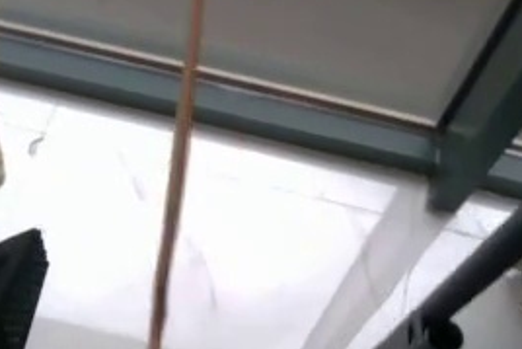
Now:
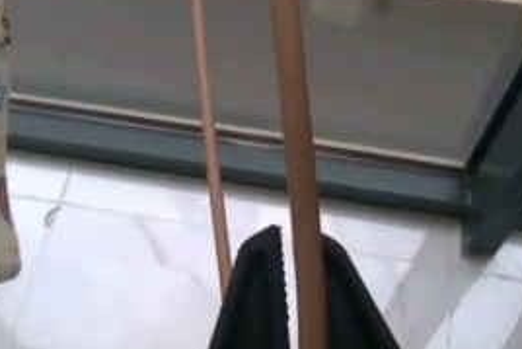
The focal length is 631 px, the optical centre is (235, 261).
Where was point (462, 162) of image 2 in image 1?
[434, 121]
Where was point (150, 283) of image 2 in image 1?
[128, 216]
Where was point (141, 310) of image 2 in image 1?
[117, 241]
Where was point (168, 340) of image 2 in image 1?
[141, 270]
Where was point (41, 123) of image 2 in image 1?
[31, 53]
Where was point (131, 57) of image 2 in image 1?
out of view
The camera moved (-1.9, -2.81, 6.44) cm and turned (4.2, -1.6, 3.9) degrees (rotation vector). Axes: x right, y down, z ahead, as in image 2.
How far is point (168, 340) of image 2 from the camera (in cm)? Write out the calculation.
Match in image 1: (141, 270)
Lens distortion: small
Without the rotation = (141, 270) rotated by (-4.2, 1.6, -3.9) degrees = (161, 322)
Disparity in y = 322 − 340 = -18 px
Pixels from centre = 322 − 261 = 61 px
Depth = (focal length × move down − pixels from centre × move ahead) / disparity = (631 × (-2.81) − 61 × 6.44) / (-18) = (-1773.11 − 392.84) / (-18) = -2165.95 / (-18) = 120.3 cm
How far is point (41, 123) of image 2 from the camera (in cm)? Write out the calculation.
Match in image 1: (31, 53)
Lens distortion: small
Without the rotation = (31, 53) rotated by (-4.2, 1.6, -3.9) degrees = (42, 118)
Disparity in y = 118 − 123 = -5 px, too small to triangulate
Depth by eye ≈ 139.0 cm
